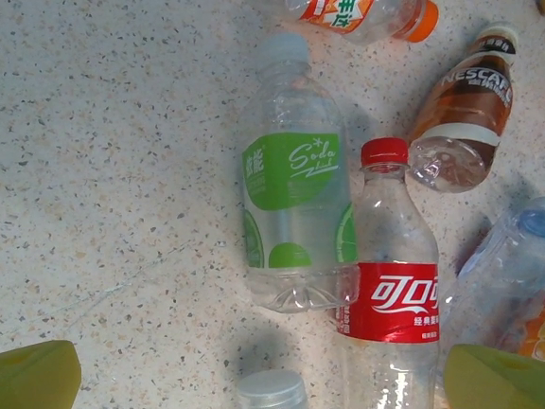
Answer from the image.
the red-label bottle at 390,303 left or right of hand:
Right.
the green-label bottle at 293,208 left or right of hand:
Right.
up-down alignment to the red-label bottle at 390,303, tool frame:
It's 6 centimetres down.
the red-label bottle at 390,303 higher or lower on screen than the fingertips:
Higher.
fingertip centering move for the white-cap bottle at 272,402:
Right by 1 centimetre and down by 10 centimetres.
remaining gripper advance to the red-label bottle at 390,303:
10 centimetres.
